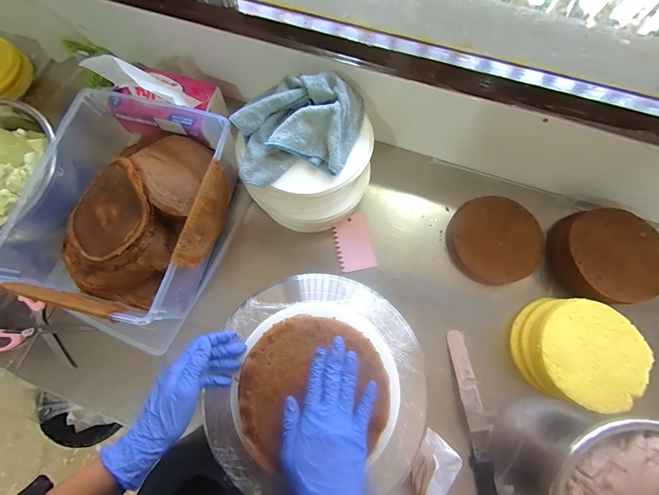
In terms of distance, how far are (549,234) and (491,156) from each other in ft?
0.686

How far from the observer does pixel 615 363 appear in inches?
17.80

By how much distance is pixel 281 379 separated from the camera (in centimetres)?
35.0

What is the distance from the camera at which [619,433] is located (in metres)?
0.402

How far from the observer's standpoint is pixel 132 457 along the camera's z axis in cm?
26.3

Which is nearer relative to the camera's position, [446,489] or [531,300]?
[446,489]

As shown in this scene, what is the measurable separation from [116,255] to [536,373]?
0.709 metres

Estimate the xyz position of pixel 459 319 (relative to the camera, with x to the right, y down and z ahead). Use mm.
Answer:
(234, 130, 529)

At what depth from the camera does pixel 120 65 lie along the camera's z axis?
48.7cm

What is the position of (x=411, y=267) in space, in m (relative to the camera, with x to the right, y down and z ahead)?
(0.156, 0.039, 0.556)

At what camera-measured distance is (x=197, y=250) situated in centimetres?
46.8

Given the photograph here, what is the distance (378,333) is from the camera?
401 mm

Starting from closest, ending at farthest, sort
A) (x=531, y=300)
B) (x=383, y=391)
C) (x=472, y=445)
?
1. (x=383, y=391)
2. (x=472, y=445)
3. (x=531, y=300)

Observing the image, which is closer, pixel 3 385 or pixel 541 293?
pixel 541 293

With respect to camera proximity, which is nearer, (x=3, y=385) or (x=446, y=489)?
(x=446, y=489)

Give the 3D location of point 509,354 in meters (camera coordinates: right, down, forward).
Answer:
(0.317, 0.189, 0.517)

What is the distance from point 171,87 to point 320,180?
1.114 feet

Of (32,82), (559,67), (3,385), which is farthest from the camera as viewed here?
(3,385)

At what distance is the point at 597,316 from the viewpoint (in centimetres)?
47.4

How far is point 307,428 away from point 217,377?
0.472ft

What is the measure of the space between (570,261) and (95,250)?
32.03 inches

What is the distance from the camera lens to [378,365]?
35.8 cm

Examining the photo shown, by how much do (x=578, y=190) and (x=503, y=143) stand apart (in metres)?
0.171
